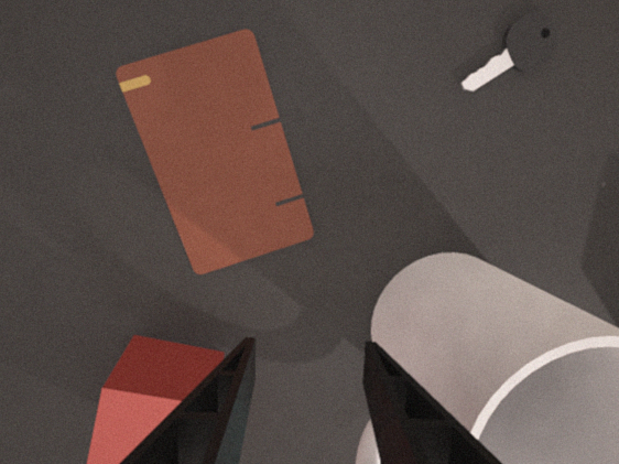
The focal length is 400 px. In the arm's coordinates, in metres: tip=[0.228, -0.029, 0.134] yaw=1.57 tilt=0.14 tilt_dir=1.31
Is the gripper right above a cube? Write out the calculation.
Cube: at (142, 397)
Where the gripper would land: (287, 281)
Offset right in the picture ≈ -0.054 m
Offset up in the picture ≈ -0.028 m
Picture right, in the arm's axes = (cos(yaw), sin(yaw)) = (cos(1.57), sin(1.57)) = (0.001, 1.000)
Picture up, in the arm's axes = (-sin(yaw), cos(yaw)) = (-1.000, 0.001)
Move = offset right * picture right + offset up * picture up = -0.054 * (0.001, 1.000) + (-0.028) * (-1.000, 0.001) = (0.028, -0.054) m
New position = tip + move = (0.228, -0.029) + (0.028, -0.054) = (0.256, -0.083) m
Length of the move = sqrt(0.028^2 + (-0.054)^2) = 0.061 m
Lined up (within 0.02 m)? 0.061 >= 0.02, so no
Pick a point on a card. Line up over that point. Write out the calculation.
Card: at (218, 150)
Where the gripper would land: (287, 281)
Offset right in the picture ≈ -0.030 m
Offset up in the picture ≈ 0.056 m
Picture right, in the arm's axes = (cos(yaw), sin(yaw)) = (cos(1.57), sin(1.57)) = (0.001, 1.000)
Picture up, in the arm's axes = (-sin(yaw), cos(yaw)) = (-1.000, 0.001)
Move = offset right * picture right + offset up * picture up = -0.030 * (0.001, 1.000) + 0.056 * (-1.000, 0.001) = (-0.056, -0.030) m
New position = tip + move = (0.228, -0.029) + (-0.056, -0.030) = (0.172, -0.059) m
Length of the move = sqrt((-0.056)^2 + (-0.030)^2) = 0.064 m
Lined up before the move (within 0.02 m)? 0.064 >= 0.02, so no
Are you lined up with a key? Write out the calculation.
Key: at (519, 50)
Where the gripper would land: (287, 281)
Offset right in the picture ≈ 0.092 m
Offset up in the picture ≈ 0.100 m
Picture right, in the arm's axes = (cos(yaw), sin(yaw)) = (cos(1.57), sin(1.57)) = (0.001, 1.000)
Picture up, in the arm's axes = (-sin(yaw), cos(yaw)) = (-1.000, 0.001)
Move = offset right * picture right + offset up * picture up = 0.092 * (0.001, 1.000) + 0.100 * (-1.000, 0.001) = (-0.100, 0.092) m
New position = tip + move = (0.228, -0.029) + (-0.100, 0.092) = (0.128, 0.063) m
Length of the move = sqrt((-0.100)^2 + 0.092^2) = 0.136 m
Lined up (within 0.02 m)? 0.136 >= 0.02, so no
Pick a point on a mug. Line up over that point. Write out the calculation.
Mug: at (558, 417)
Where the gripper would land: (287, 281)
Offset right in the picture ≈ 0.102 m
Offset up in the picture ≈ -0.039 m
Picture right, in the arm's axes = (cos(yaw), sin(yaw)) = (cos(1.57), sin(1.57)) = (0.001, 1.000)
Picture up, in the arm's axes = (-sin(yaw), cos(yaw)) = (-1.000, 0.001)
Move = offset right * picture right + offset up * picture up = 0.102 * (0.001, 1.000) + (-0.039) * (-1.000, 0.001) = (0.039, 0.102) m
New position = tip + move = (0.228, -0.029) + (0.039, 0.102) = (0.267, 0.073) m
Length of the move = sqrt(0.039^2 + 0.102^2) = 0.109 m
Lined up before the move (within 0.02 m)? 0.109 >= 0.02, so no
